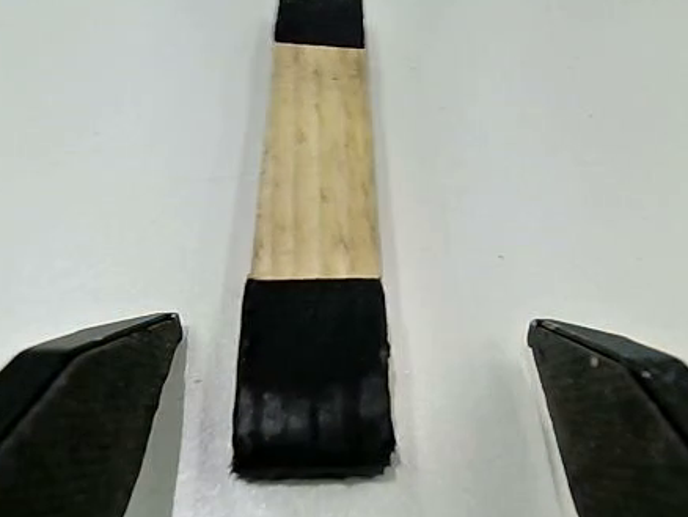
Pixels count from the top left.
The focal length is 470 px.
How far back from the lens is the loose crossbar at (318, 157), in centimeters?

10.7 centimeters.

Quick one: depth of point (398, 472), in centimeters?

8.3 centimeters.

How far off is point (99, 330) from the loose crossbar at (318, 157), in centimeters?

5.5 centimeters.

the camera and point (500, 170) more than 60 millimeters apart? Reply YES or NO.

YES.

